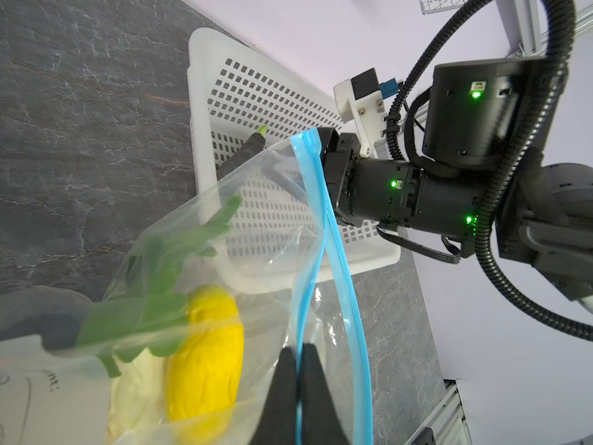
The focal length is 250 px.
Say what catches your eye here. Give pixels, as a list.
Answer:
- part-filled bag (259,231)

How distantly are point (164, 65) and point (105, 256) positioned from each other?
0.250m

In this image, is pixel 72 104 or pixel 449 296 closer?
pixel 72 104

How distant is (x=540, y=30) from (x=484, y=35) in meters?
0.128

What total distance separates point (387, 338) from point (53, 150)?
1.922 ft

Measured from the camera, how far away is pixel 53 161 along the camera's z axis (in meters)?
0.227

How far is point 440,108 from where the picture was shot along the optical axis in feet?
0.561

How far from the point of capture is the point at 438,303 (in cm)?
72.5

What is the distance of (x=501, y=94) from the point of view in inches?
5.95

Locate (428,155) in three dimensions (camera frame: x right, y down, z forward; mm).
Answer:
(100, -48, 190)

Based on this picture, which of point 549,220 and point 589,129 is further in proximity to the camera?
point 589,129

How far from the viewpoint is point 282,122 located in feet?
1.334

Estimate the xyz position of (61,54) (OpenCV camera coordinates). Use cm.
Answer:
(-24.5, -16.3, 25.4)

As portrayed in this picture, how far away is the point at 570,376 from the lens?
55.5 cm

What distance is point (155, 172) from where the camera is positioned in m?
0.289

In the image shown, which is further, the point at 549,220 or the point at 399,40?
the point at 399,40

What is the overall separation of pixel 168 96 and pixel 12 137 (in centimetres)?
16.1

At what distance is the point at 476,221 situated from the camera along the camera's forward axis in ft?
0.603
